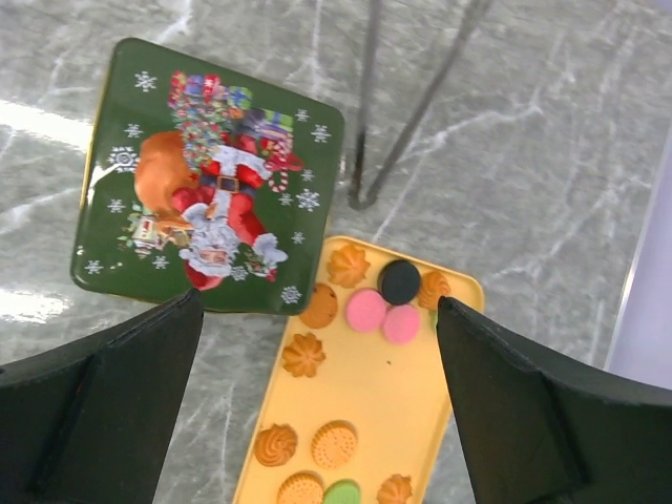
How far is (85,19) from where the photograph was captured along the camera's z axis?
30.4 cm

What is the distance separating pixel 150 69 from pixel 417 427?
17.08 inches

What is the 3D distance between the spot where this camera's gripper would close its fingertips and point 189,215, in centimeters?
17.3

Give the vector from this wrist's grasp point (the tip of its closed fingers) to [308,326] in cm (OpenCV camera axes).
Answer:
(-1.9, 5.1, 24.8)

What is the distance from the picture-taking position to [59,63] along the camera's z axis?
30.1 cm

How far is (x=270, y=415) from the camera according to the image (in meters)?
0.397

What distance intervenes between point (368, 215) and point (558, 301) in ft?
0.992

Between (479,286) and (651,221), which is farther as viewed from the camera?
(651,221)

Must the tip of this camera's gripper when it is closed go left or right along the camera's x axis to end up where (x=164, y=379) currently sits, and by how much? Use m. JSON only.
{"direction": "left", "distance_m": 0.043}

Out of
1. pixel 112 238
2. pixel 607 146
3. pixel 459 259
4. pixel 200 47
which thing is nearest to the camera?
pixel 112 238

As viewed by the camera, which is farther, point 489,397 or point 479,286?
point 479,286

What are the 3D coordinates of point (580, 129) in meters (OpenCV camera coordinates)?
(0.309, -0.157, 0.511)

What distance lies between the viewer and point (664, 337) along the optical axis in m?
0.585

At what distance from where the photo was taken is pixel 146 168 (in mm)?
272

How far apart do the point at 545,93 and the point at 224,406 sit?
19.48 inches

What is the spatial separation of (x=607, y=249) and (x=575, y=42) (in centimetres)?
27.1

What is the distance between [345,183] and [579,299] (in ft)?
1.231

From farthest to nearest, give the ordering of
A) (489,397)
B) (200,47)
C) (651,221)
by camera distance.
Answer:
(651,221), (200,47), (489,397)

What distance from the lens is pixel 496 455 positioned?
0.313 ft

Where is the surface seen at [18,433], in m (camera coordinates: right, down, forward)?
(-0.050, 0.028, 0.064)

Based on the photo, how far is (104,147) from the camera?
0.857 ft

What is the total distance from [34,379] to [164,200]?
0.737 feet

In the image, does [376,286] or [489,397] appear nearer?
[489,397]

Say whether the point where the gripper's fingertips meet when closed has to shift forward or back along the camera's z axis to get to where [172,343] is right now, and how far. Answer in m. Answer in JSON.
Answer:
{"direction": "back", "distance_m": 0.026}

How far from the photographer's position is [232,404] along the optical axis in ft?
1.262

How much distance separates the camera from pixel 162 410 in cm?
11.7

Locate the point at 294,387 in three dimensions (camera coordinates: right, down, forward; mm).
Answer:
(-39, 131, 403)
